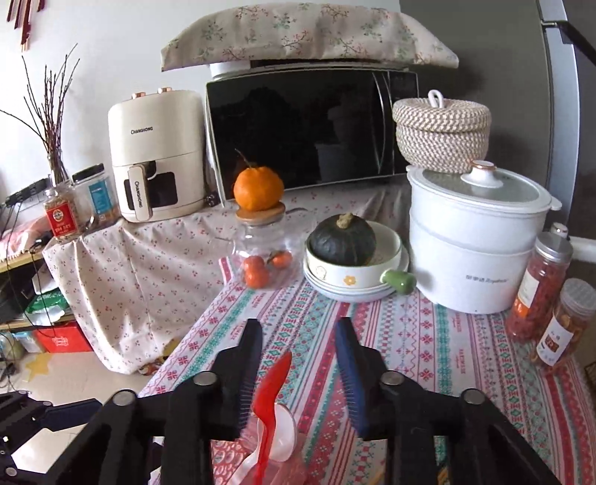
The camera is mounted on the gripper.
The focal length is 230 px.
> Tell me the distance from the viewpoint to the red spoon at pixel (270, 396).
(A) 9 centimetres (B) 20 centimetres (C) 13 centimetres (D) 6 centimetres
C
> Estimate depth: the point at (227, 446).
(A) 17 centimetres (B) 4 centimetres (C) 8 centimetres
A
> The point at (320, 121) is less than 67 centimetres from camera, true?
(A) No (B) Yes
B
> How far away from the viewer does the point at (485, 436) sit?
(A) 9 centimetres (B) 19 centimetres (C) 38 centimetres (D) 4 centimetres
D
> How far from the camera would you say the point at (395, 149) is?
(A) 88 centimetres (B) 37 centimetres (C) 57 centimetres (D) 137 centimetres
C
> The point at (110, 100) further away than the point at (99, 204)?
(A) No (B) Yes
B
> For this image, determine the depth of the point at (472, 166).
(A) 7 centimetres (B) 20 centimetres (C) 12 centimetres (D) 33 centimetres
D
